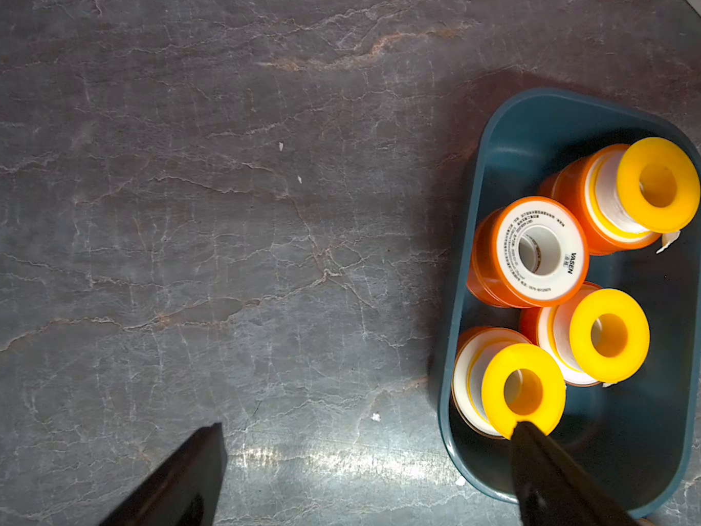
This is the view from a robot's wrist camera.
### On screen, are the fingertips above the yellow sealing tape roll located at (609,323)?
No.

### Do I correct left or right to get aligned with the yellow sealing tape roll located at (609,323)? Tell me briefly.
I'm going with right.

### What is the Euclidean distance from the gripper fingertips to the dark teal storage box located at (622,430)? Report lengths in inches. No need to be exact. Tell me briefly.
The dark teal storage box is 10in away.

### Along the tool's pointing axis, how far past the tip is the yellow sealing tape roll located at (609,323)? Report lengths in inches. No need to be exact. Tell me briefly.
Something like 5in.

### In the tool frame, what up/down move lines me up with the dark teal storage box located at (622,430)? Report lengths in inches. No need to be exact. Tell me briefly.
Go 5in down.

